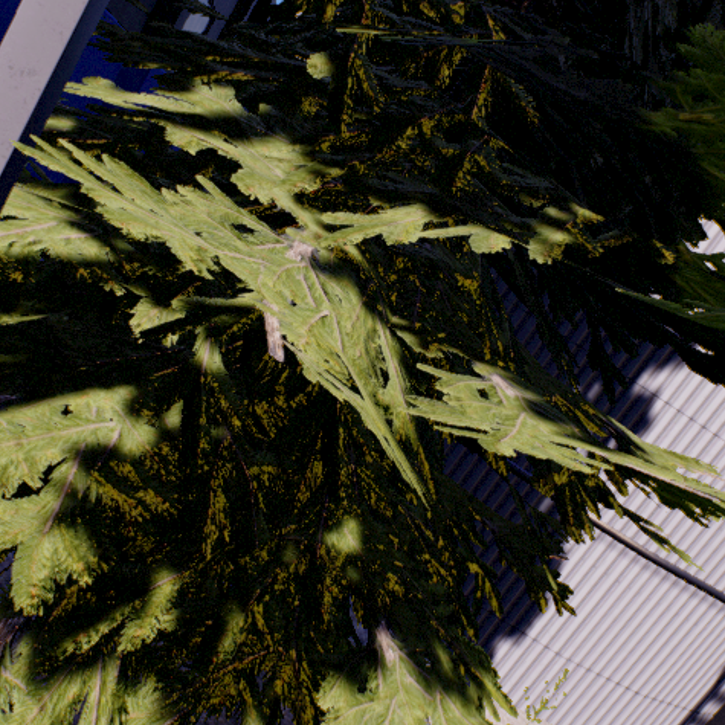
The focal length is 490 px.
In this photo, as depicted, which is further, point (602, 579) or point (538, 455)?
point (602, 579)

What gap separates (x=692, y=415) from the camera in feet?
20.0

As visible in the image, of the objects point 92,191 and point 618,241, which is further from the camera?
point 618,241

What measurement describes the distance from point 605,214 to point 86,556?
14.8 ft

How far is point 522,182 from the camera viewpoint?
2.84 m

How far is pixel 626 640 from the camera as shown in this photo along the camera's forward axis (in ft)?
22.9

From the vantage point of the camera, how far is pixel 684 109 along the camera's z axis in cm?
229

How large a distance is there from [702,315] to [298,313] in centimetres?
159

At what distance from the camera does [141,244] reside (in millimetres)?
3230

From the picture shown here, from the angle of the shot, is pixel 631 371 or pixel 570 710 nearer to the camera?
pixel 631 371

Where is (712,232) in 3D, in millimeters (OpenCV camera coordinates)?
(4129, -1557, 5615)

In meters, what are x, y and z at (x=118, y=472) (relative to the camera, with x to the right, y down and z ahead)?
(-1.36, 0.59, 2.80)

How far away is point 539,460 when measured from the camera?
577 cm

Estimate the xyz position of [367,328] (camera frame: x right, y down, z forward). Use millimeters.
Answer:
(20, -168, 2266)

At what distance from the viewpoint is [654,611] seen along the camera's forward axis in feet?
22.6

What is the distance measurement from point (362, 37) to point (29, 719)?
4278 mm

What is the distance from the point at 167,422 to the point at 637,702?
26.0 feet

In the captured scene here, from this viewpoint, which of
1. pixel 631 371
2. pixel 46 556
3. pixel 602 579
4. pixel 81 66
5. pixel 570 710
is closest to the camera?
pixel 46 556

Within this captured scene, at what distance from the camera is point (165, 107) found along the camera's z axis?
2615 millimetres

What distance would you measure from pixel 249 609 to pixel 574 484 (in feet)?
7.33

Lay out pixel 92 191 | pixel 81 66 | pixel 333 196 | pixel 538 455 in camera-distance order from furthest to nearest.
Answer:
pixel 81 66 → pixel 333 196 → pixel 538 455 → pixel 92 191

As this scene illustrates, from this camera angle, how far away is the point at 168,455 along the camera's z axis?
3120 mm

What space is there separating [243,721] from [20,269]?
3.05 m
